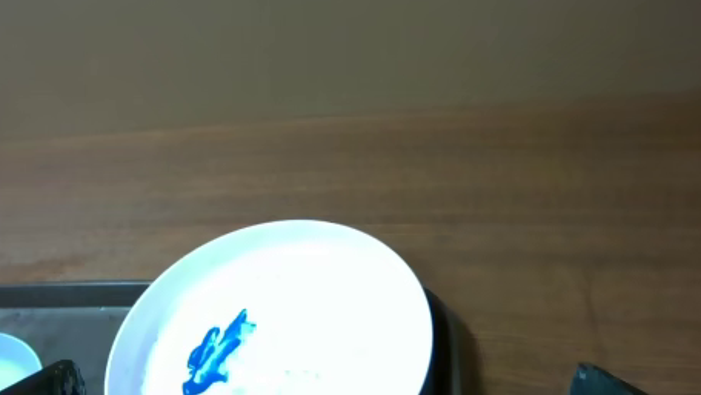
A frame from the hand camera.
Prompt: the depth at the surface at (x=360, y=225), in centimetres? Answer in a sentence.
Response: The z-distance from the camera to the surface at (x=360, y=225) is 41.5 cm.

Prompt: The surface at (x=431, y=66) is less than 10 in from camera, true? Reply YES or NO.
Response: NO

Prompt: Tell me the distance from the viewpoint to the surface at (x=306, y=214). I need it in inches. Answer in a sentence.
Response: Along the camera's viewing axis, the surface at (x=306, y=214) is 17.3 in out.

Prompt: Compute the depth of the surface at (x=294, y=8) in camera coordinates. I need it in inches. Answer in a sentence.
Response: The estimated depth of the surface at (x=294, y=8) from the camera is 21.9 in.

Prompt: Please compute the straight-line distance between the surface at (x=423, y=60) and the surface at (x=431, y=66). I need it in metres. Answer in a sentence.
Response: The actual distance between the surface at (x=423, y=60) and the surface at (x=431, y=66) is close to 0.011 m.

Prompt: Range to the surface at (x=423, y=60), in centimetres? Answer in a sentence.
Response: Relative to the camera, the surface at (x=423, y=60) sits at a depth of 57.1 cm.

